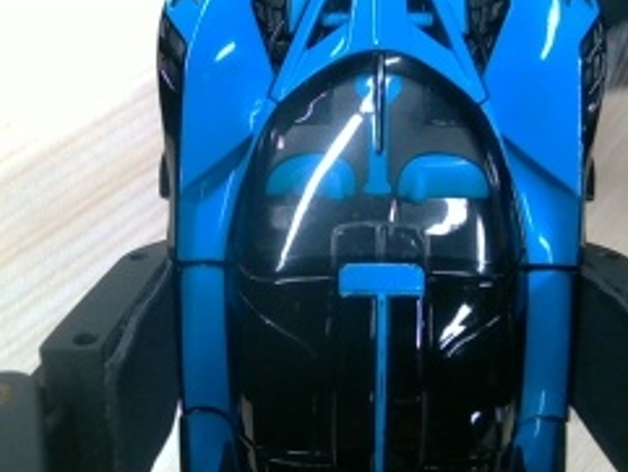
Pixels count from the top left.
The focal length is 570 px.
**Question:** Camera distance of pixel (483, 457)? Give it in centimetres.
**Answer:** Close to 7.4 centimetres.

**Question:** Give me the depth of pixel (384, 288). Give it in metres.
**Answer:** Estimated at 0.070 metres.

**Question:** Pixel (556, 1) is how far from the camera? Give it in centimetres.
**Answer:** That's 7.5 centimetres.

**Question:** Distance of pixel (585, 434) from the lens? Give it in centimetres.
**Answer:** The camera is 18.7 centimetres from pixel (585, 434).

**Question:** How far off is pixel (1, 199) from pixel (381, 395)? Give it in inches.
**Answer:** roughly 7.2 inches

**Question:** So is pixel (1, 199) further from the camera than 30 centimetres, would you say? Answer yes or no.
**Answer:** No

